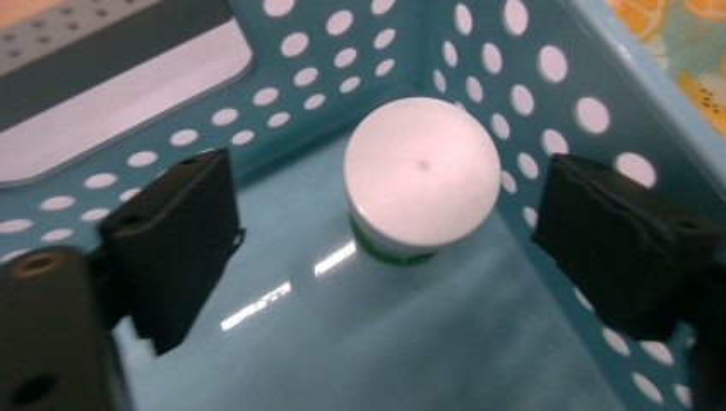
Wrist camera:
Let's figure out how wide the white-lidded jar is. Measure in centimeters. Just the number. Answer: 4.0
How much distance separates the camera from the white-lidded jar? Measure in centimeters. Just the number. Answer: 9.5
